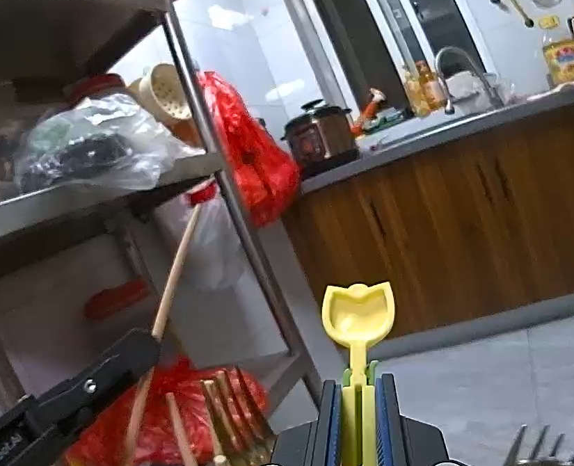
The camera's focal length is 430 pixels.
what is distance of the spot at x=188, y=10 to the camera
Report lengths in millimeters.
1615mm

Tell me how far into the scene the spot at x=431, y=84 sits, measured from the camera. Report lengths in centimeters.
186.3cm

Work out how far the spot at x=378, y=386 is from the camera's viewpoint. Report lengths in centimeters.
11.0cm

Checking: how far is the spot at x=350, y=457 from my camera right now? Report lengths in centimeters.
9.8cm

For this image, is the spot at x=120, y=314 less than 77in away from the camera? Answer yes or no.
yes

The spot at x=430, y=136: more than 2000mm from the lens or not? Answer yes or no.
no

